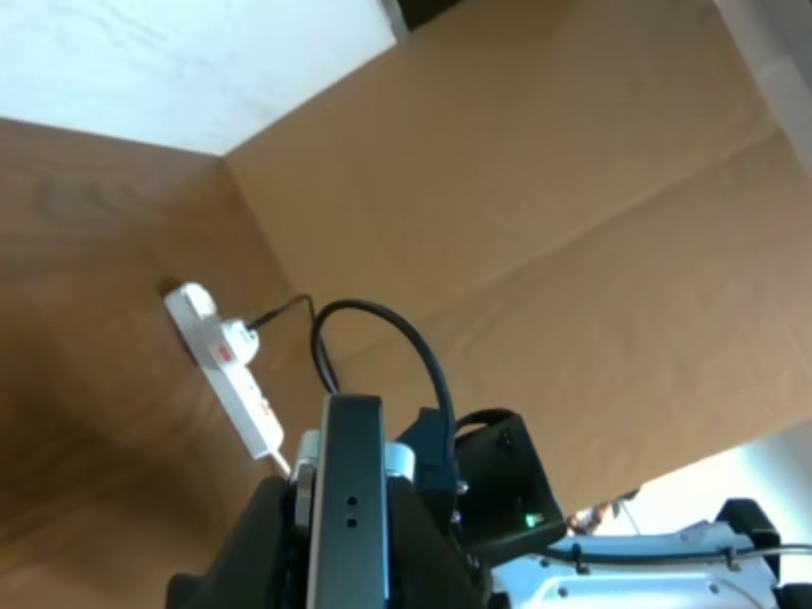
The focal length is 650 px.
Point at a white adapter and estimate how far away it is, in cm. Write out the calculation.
Location: (224, 342)
Edge pixels: (188, 284), (281, 442)
Size in the image = sqrt((281 - 188)^2 + (442 - 284)^2) = 183 px
Actual size: about 20.6 cm
Distance from the camera = focal length * actual size / size in the image = 650 * 20.6 / 183 = 73.2 cm
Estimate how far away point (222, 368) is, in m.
0.70
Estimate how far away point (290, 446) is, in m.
0.81
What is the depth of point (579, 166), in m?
1.00
